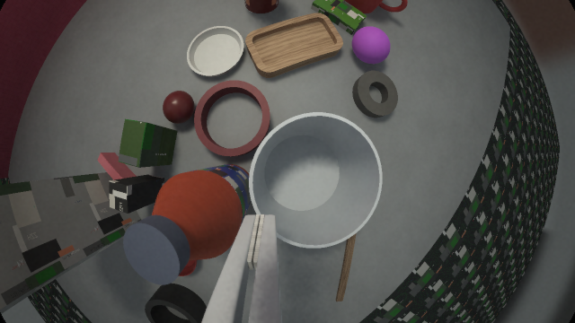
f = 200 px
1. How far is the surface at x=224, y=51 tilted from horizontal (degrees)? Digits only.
0
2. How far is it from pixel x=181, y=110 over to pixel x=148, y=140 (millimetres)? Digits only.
54
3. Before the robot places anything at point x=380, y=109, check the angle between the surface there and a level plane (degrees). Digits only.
0
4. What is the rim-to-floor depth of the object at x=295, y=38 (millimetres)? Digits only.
11
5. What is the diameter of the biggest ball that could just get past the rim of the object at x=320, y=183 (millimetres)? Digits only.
113
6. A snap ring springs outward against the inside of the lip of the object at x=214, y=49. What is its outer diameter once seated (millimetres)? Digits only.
76
